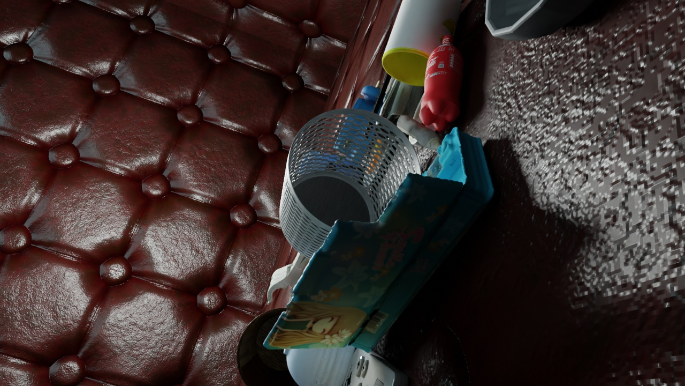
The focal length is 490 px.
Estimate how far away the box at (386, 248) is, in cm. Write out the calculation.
Edge pixels: (456, 127), (281, 349)
Physical span ≈ 25.1 cm
Span in pixels = √((456 - 281)² + (349 - 127)²) = 283 px
Distance = focal length × physical span / span in pixels = 490 × 25.1 / 283 = 43.5 cm
